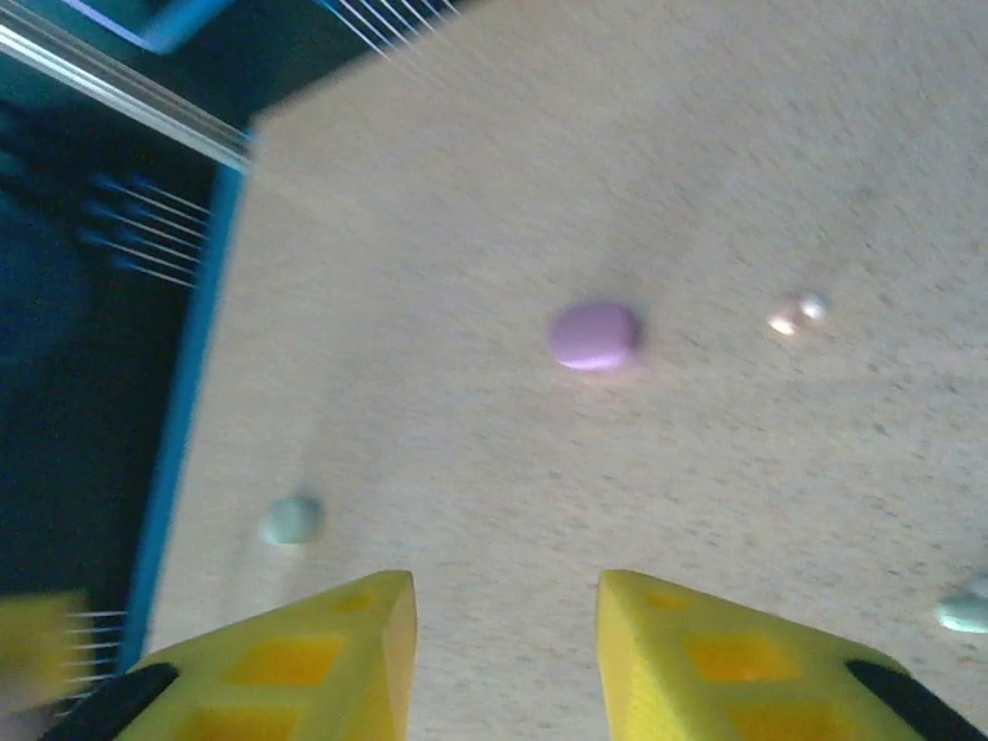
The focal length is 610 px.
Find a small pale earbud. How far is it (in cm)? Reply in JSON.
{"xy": [798, 314], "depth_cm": 33.3}
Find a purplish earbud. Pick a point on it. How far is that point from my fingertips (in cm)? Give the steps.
Where the fingertips would meet: pixel (505, 601), depth: about 9.3 cm
Purplish earbud: pixel (595, 335), depth: about 38.2 cm
Forward = object depth - fingertip depth = 38.2 - 9.3 = 28.9 cm
Right of the fingertips: about 6.1 cm
Down from the fingertips: about -6.0 cm
Straight-line distance = sqrt(forward^2 + right^2 + down^2) = sqrt(28.9^2 + 6.1^2 + (-6.0)^2) = 30.1 cm
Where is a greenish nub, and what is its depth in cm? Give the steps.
Location: (290, 519)
Opposite edges: (289, 544), (294, 494)
Apparent size = sqrt((294 - 289)^2 + (544 - 494)^2) = 50 px
Actual size: about 4.2 cm
Distance from the camera = focal length * actual size / apparent size = 610 * 4.2 / 50 = 51.2 cm
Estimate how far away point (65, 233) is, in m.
0.715
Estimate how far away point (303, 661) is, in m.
0.071
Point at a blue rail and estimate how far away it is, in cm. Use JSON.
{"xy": [170, 448], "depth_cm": 78.4}
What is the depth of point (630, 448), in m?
0.377
